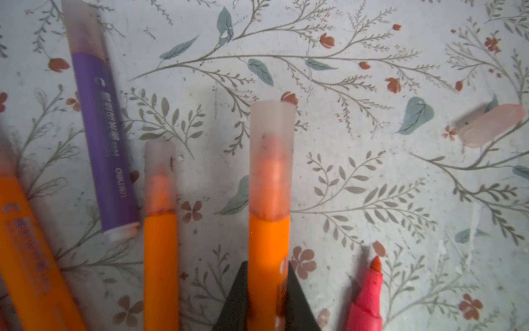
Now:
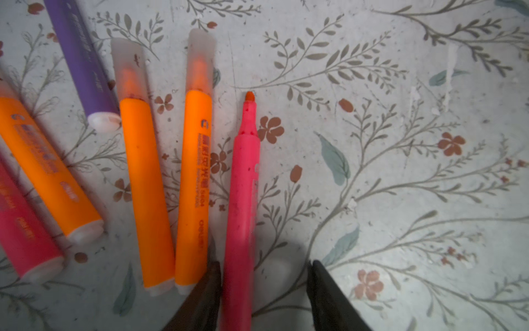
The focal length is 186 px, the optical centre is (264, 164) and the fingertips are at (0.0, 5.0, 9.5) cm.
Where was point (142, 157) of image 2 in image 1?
[164, 292]
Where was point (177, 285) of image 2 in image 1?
out of view
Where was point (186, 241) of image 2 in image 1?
out of view
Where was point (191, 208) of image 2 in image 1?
out of view
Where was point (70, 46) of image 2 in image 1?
[95, 132]
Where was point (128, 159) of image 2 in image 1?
[146, 292]
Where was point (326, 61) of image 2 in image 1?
[364, 197]
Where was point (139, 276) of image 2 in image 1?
out of view
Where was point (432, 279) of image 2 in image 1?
out of view
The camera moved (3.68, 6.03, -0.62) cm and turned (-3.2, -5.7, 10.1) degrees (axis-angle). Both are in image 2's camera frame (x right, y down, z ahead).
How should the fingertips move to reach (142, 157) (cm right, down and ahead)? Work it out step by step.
Match in image 1: (164, 292)
Lens distortion: small
With the camera's turn undone = (164, 292) rotated by (3.2, 5.7, -10.1) degrees = (211, 285)
Disparity in y = 285 − 157 = 128 px
Pixels from centre = 285 − 164 = 121 px
Depth = (focal length × move down − pixels from centre × move ahead) ÷ disparity = (186 × 6.03 − 121 × (-0.62)) ÷ 128 = (1121.58 − (-75.02)) ÷ 128 = 1196.6 ÷ 128 = 9.3 cm
Right of the camera = (x − centre x) × depth ÷ focal length = (142 − 264) × 9.3 ÷ 186 = -6.1 cm
Down from the camera = (y − centre y) × depth ÷ focal length = (157 − 164) × 9.3 ÷ 186 = -0.4 cm
From the fingertips = (right, down, depth) − fingertips = (-6.1, -0.4, 9.3) − (0.0, 5.0, 9.5) = (-6.1, -5.4, -0.2) cm
If I closed now, would that point be between the fingertips? no
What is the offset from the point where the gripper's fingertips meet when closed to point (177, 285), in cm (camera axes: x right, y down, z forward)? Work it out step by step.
Match in image 1: out of view, so can't triangulate
Depth by eye ≈ 9.2 cm
Right of the camera ≈ -4.3 cm
Down from the camera ≈ 5.6 cm
From the fingertips = (right, down, depth) − fingertips = (-4.3, 5.6, 9.2) − (0.0, 5.0, 9.5) = (-4.3, 0.6, -0.3) cm
If I closed now, would that point be between the fingertips? maybe
